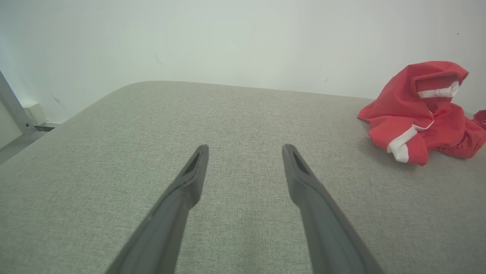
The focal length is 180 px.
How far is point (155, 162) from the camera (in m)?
0.237
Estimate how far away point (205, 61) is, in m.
0.617
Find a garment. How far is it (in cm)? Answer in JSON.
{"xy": [417, 113], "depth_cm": 27.1}
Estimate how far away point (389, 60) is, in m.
0.592
